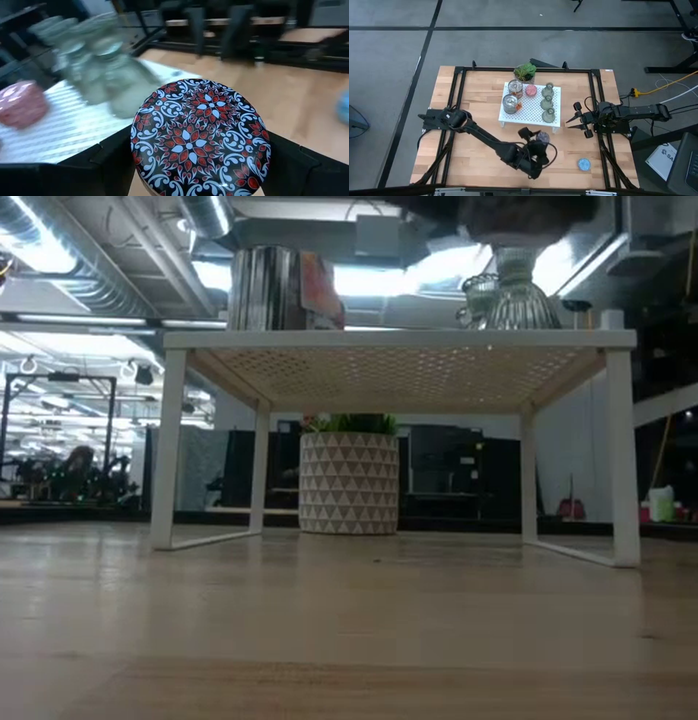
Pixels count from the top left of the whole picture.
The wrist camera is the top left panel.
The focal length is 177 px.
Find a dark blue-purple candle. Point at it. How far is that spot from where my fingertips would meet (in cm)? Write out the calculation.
Where the fingertips would meet: pixel (192, 130), depth ≈ 11.0 cm
Dark blue-purple candle: pixel (200, 135), depth ≈ 7.3 cm
Forward = object depth - fingertip depth = 7.3 - 11.0 = -3.7 cm
Right of the fingertips ≈ 0.0 cm
Down from the fingertips ≈ -0.4 cm
Straight-line distance = √(forward² + right² + down²) = √((-3.7)² + 0.0² + (-0.4)²) = 3.7 cm
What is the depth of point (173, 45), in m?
0.618
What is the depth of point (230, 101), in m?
0.085
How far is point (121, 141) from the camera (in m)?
0.077
